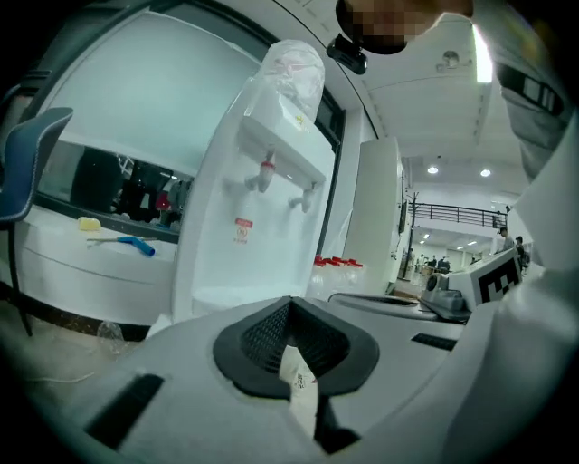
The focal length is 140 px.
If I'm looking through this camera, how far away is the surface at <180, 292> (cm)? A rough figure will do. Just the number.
16
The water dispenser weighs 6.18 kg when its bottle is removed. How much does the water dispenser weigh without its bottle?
6.18 kg
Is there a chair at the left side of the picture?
Yes, part of a chair is at the left edge.
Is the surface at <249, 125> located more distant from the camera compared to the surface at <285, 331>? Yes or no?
Yes
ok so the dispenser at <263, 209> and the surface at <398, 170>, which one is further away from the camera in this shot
surface at <398, 170>
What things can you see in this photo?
A white water dispenser, a blue-grey chair, a yellow sponge-like block, a blue-handled tool, some red-capped bottles, a railing and part of a person.
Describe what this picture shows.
A wide-angle view from a gripper shows a white water dispenser by a window, with a chair to the left, a person leaning in at the upper right and a bright indoor space behind.
